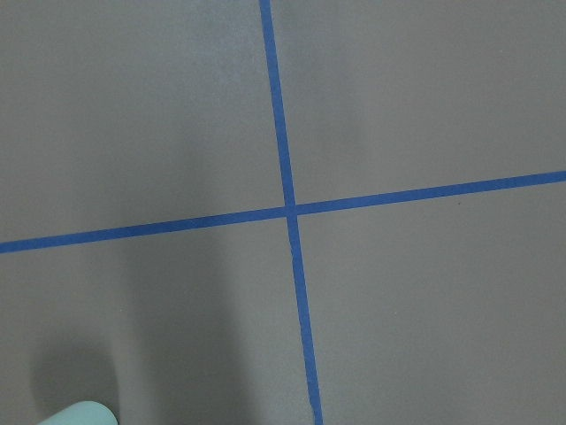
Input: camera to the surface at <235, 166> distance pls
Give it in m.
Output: ~0.389 metres
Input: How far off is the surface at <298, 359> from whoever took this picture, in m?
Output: ~0.383 metres
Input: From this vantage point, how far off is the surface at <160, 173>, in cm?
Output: ~38.8 centimetres
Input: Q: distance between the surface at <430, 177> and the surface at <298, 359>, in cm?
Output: ~21.3 centimetres
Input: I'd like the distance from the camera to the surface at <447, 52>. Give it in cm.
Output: ~39.6 centimetres
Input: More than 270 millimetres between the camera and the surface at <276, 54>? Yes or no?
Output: yes
